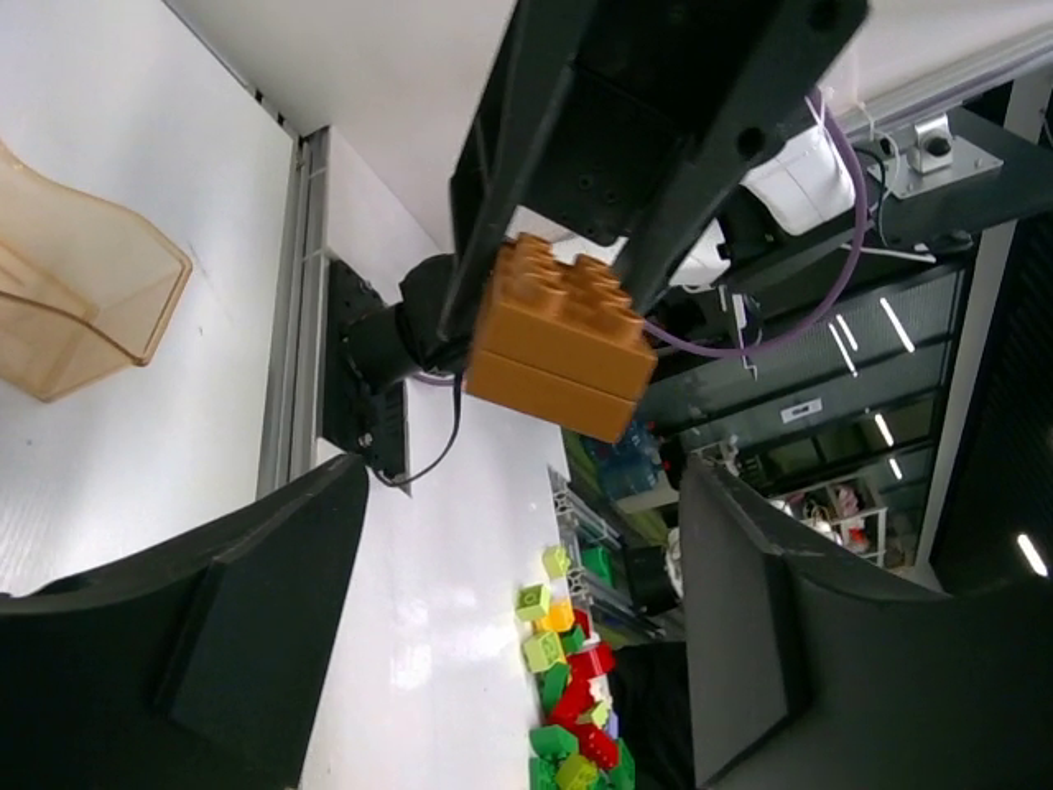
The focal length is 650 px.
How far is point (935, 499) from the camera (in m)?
4.63
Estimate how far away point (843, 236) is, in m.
0.49
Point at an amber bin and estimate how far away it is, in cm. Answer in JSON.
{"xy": [92, 280], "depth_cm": 34.1}
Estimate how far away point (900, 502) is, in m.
4.79
